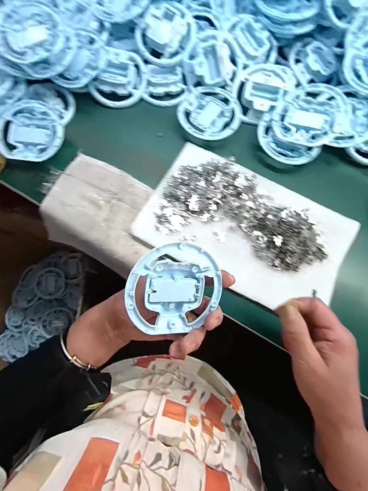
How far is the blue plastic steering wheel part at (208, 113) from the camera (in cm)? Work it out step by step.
Endpoints: (176, 113), (241, 113)
Physical size ≈ 11.2 cm
Apparent size = 241 - 176 = 65 px
Focal length ≈ 230 px
Distance = focal length · physical size / apparent size = 230 · 11.2 / 65 = 39.6 cm
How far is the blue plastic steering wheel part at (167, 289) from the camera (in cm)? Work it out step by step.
Endpoints: (124, 290), (222, 290)
Physical size ≈ 10.7 cm
Apparent size = 222 - 124 = 98 px
Distance = focal length · physical size / apparent size = 230 · 10.7 / 98 = 25.1 cm
